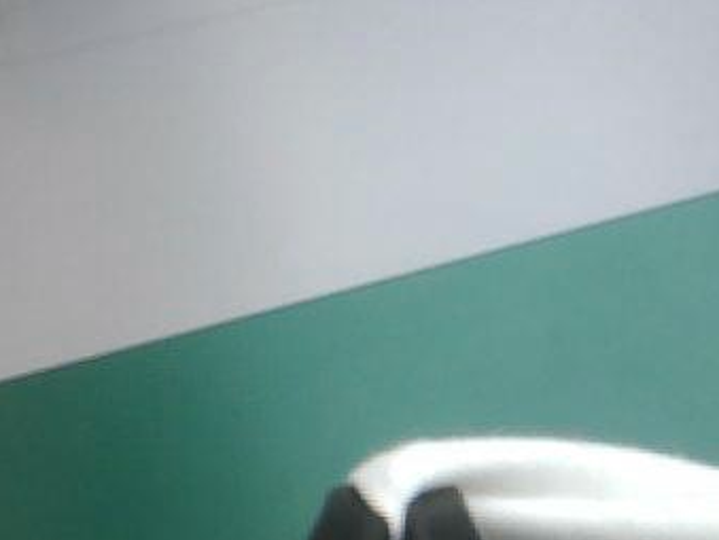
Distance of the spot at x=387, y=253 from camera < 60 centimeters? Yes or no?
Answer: No
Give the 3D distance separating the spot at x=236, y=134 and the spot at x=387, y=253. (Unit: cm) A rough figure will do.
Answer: 18 centimeters
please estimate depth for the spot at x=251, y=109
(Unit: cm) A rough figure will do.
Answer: 86 centimeters
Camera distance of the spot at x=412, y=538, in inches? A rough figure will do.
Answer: 4 inches
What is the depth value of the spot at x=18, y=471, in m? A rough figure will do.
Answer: 0.63 meters
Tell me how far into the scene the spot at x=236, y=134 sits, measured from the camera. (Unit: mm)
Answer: 843 millimeters
